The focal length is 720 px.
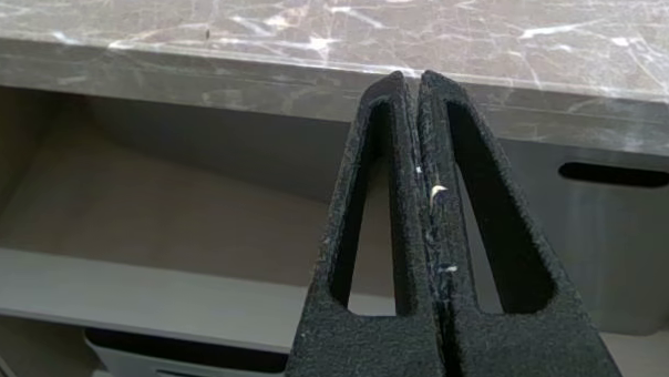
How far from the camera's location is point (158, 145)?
0.844 meters

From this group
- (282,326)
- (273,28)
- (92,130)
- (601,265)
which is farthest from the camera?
(92,130)

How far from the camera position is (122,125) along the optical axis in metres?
0.838

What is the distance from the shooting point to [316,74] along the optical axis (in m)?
0.352

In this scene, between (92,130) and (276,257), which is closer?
(276,257)

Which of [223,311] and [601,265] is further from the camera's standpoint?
[223,311]

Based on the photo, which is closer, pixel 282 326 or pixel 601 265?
pixel 601 265

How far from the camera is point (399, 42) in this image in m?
0.358

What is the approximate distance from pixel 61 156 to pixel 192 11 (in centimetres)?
56.5

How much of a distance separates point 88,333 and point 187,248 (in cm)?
16.9

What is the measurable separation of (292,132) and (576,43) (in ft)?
1.333

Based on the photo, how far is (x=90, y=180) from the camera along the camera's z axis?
0.856 metres

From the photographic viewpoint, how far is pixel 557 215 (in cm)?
56.8

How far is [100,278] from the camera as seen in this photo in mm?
778

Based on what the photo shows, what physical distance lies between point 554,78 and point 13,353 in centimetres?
77.5

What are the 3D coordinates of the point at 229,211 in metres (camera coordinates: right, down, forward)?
(-0.118, 0.023, 0.827)

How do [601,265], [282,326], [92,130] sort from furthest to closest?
[92,130] > [282,326] > [601,265]

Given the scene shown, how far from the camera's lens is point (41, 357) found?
96.6 centimetres

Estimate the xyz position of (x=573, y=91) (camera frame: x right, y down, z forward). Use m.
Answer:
(0.115, -0.047, 0.340)

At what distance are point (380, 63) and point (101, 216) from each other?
0.562m

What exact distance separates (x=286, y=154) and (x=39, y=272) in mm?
290

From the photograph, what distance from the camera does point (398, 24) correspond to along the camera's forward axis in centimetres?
36.7

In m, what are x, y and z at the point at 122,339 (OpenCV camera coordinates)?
(-0.244, 0.171, 0.857)
